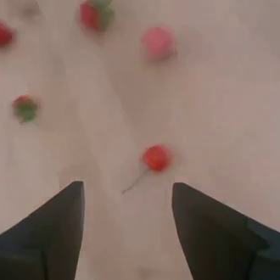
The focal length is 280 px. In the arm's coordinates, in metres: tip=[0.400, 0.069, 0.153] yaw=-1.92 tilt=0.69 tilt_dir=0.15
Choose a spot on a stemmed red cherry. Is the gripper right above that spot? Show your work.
Stemmed red cherry: at (155, 157)
Spot straight below the gripper: (183, 210)
Gap right in the image: about -0.019 m
Gap up in the image: about 0.046 m
Image right, in the arm's axes = (cos(yaw), sin(yaw)) = (cos(-1.92), sin(-1.92)) = (-0.342, -0.940)
Image up, in the arm's axes = (-sin(yaw), cos(yaw)) = (0.940, -0.342)
Move = gap right * image right + gap up * image up = -0.019 * (-0.342, -0.940) + 0.046 * (0.940, -0.342) = (0.050, 0.002) m
New position = tip + move = (0.400, 0.069) + (0.050, 0.002) = (0.450, 0.071) m
Length of the move = sqrt(0.050^2 + 0.002^2) = 0.050 m
Lined up (within 0.02 m)? 0.050 >= 0.02, so no
